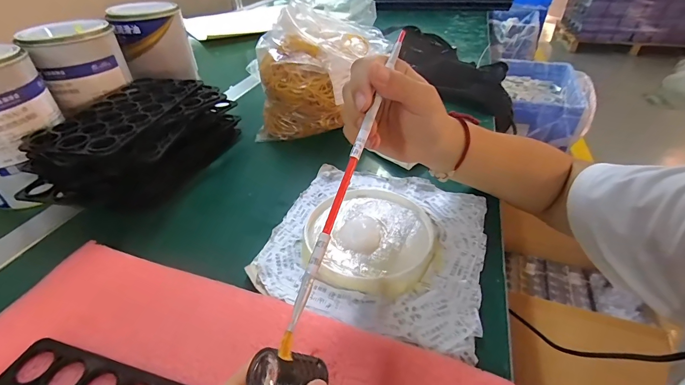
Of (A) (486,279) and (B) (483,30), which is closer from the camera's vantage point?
(A) (486,279)

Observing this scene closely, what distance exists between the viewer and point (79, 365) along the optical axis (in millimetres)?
230

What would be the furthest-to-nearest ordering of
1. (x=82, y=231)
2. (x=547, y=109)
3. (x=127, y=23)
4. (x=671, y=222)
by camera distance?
(x=547, y=109), (x=127, y=23), (x=82, y=231), (x=671, y=222)

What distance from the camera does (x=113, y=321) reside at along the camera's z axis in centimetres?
25.4

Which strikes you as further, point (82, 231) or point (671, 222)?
point (82, 231)

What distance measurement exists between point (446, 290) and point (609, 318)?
0.614m

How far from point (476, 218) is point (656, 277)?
15.0 centimetres

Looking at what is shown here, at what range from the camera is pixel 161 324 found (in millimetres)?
252

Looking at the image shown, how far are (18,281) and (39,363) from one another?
4.79 inches

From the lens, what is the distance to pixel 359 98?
22.7cm

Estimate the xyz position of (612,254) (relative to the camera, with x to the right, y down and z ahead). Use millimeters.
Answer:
(255, 59, 320)

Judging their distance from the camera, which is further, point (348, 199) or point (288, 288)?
point (348, 199)

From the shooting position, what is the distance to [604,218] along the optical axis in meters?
0.320

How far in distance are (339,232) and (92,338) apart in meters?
0.206

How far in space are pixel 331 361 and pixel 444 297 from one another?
10.6 centimetres

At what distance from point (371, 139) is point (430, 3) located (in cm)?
115.8

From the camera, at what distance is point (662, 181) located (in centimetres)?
28.6

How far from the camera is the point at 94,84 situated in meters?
0.433

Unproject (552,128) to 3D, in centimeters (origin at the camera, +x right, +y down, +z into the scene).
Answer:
(76.3, -23.1, 123.3)

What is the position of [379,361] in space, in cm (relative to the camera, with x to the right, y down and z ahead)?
(2.6, 11.5, 23.1)

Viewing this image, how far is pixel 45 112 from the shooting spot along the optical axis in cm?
37.5

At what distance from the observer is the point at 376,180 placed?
40.9cm

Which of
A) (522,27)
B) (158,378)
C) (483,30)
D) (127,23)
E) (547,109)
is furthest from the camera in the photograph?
(522,27)
